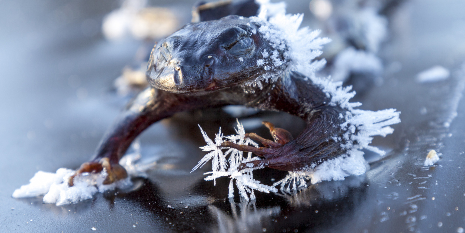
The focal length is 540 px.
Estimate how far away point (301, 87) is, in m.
0.075
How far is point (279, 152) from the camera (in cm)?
6.7
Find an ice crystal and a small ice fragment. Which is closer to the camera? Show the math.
Ice crystal: pixel (233, 163), depth ≈ 6.8 cm
Small ice fragment: pixel (433, 74), depth ≈ 10.3 cm
Comparison: 6.8 < 10.3
Answer: ice crystal
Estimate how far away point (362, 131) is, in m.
0.071
